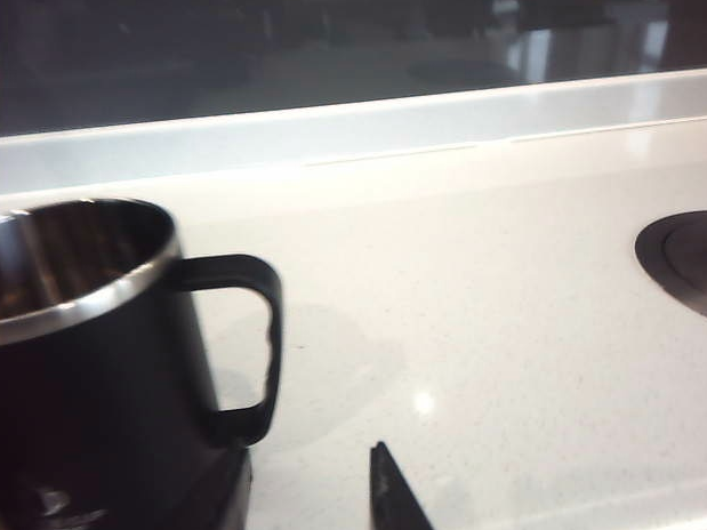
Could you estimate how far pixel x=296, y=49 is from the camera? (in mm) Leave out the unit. 518
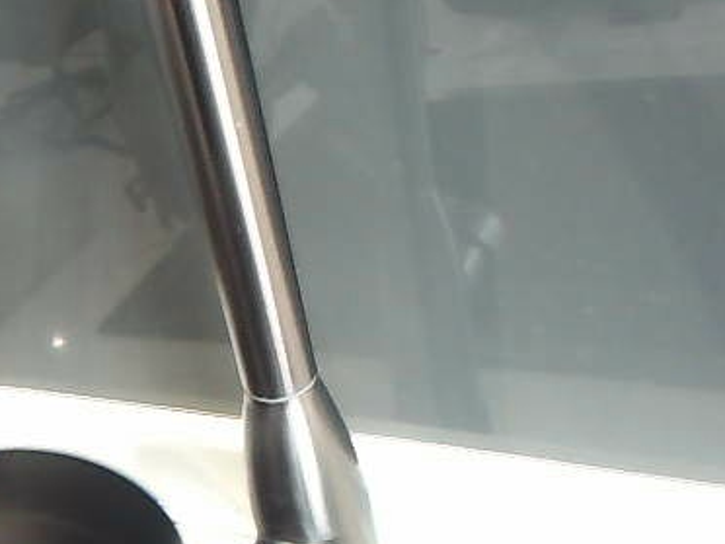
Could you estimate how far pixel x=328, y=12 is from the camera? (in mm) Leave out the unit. 283
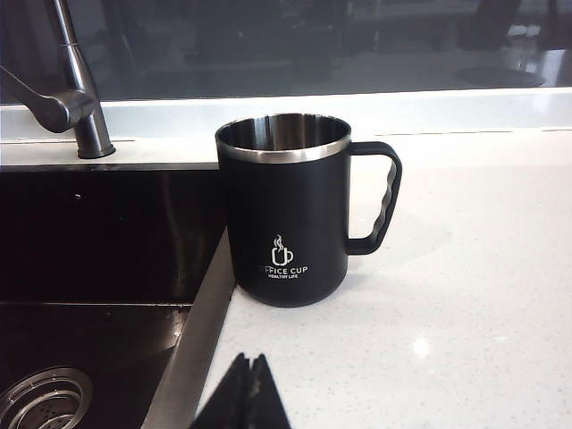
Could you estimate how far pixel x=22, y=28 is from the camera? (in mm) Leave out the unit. 564
